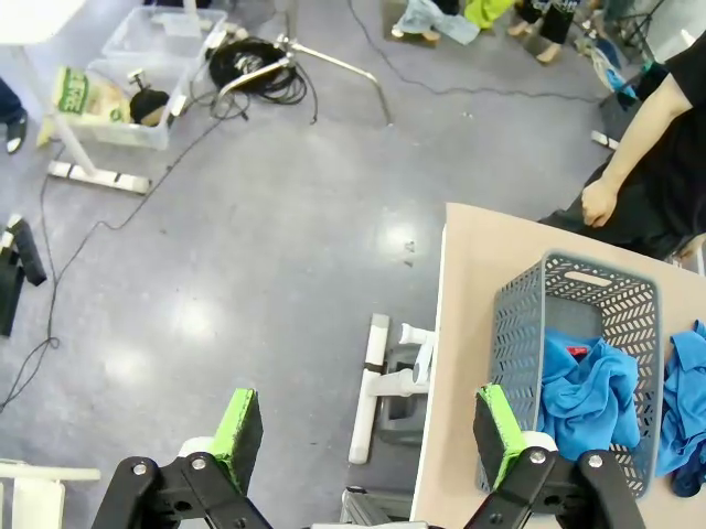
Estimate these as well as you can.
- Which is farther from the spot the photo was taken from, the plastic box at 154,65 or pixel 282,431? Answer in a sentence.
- It's the plastic box at 154,65.
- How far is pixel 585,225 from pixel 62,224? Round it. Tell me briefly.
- approx 6 feet
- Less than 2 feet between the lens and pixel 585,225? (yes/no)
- no
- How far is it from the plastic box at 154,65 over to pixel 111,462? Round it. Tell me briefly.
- About 5 feet apart.
